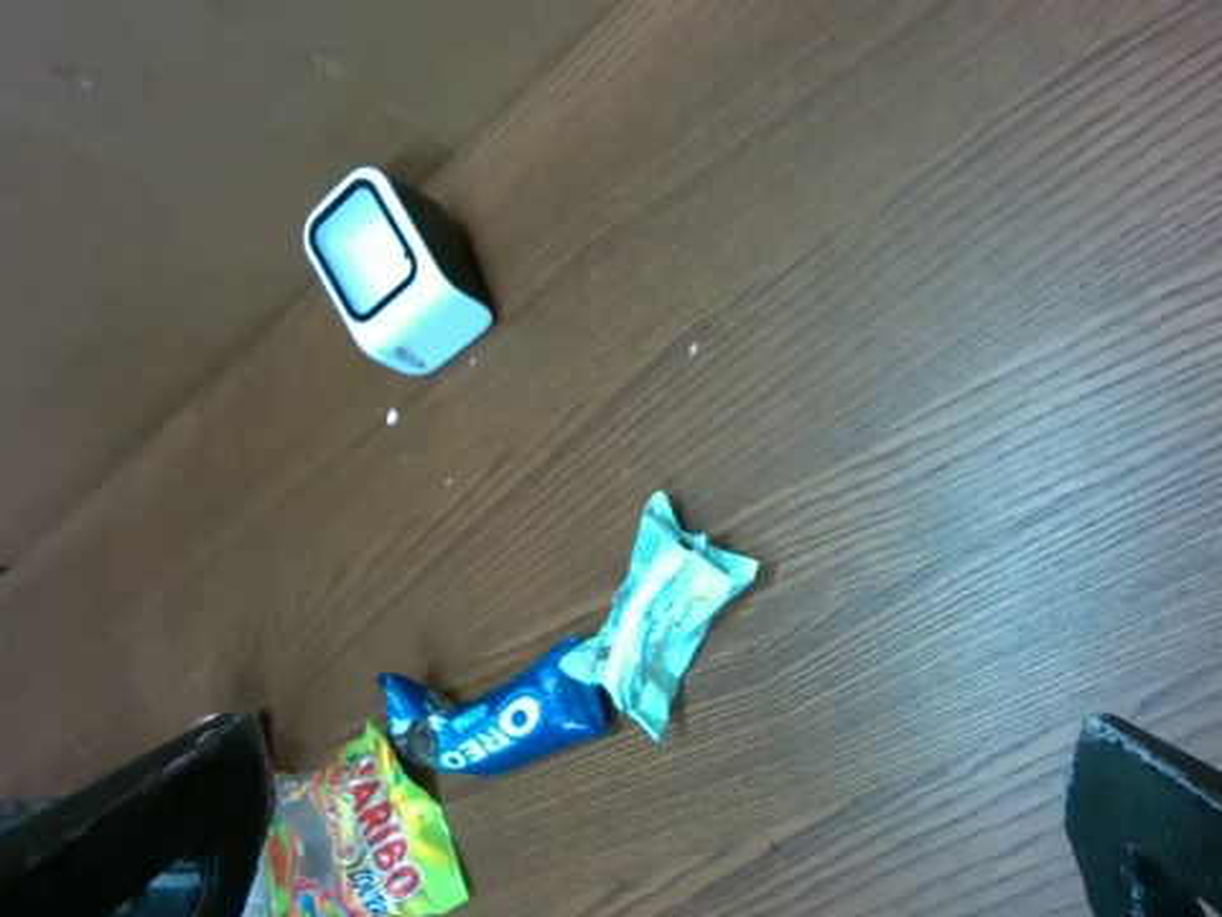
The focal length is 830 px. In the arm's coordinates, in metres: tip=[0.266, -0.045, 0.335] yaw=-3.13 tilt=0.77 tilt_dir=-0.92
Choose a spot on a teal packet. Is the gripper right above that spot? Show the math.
Teal packet: pixel (686, 574)
Spot straight below the gripper: (1031, 631)
Error right in the picture: about -0.169 m
Error up in the picture: about 0.028 m
Picture right, in the arm's axes = (cos(yaw), sin(yaw)) = (cos(-3.13), sin(-3.13)) = (-1.000, -0.012)
Picture up, in the arm's axes = (-sin(yaw), cos(yaw)) = (0.012, -1.000)
Move = error right * picture right + error up * picture up = -0.169 * (-1.000, -0.012) + 0.028 * (0.012, -1.000) = (0.169, -0.026) m
New position = tip + move = (0.266, -0.045) + (0.169, -0.026) = (0.435, -0.071) m
Distance to move = sqrt(0.169^2 + (-0.026)^2) = 0.171 m
Lined up (within 0.02 m)? 0.171 >= 0.02, so no
